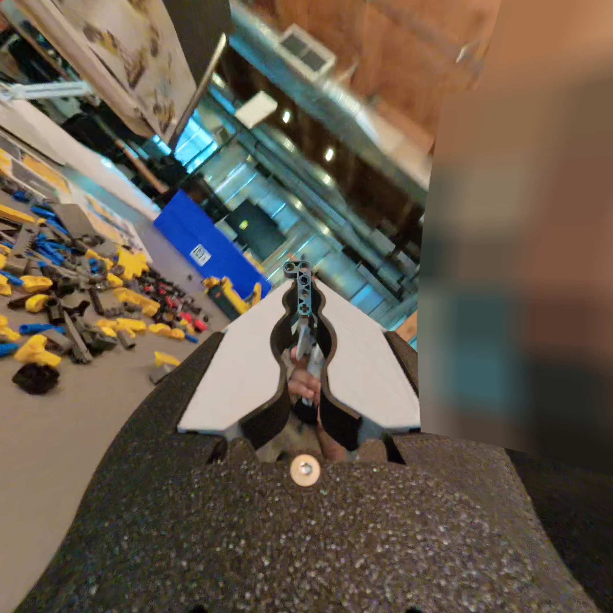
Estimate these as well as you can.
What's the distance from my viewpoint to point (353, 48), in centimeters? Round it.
294
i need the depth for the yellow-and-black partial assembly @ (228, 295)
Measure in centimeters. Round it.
51
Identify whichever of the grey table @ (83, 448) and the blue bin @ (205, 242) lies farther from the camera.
blue bin
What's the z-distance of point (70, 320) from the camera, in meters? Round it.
0.16
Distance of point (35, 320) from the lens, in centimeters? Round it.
15
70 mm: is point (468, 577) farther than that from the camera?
No
